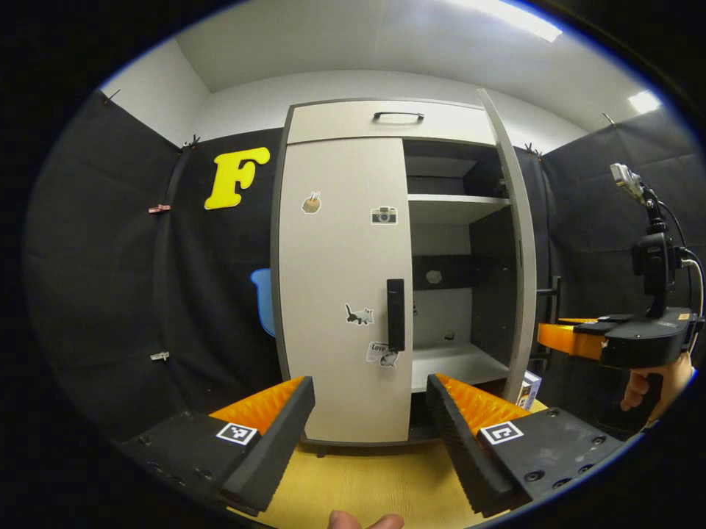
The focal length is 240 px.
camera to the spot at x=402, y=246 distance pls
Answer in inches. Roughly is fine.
17

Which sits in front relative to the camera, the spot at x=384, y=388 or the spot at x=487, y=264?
spot at x=384, y=388

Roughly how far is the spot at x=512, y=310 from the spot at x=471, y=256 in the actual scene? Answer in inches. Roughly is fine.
12

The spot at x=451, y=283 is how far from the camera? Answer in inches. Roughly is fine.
27

